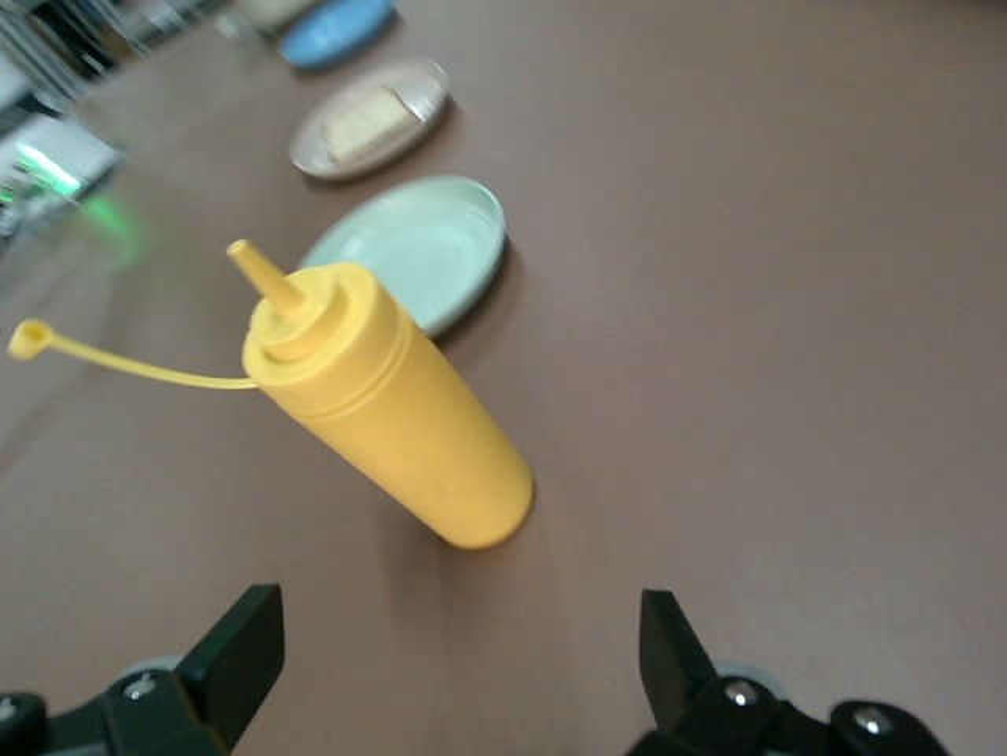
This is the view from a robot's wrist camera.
In the comparison between the yellow bottle seen at <337, 353> and the beige plate seen at <417, 79>, the closer to the camera is the yellow bottle.
In reality, the yellow bottle seen at <337, 353> is 5.8 centimetres wide.
Going straight from the beige plate seen at <417, 79> to the mint-green plate seen at <428, 235> covers 31.2 centimetres.
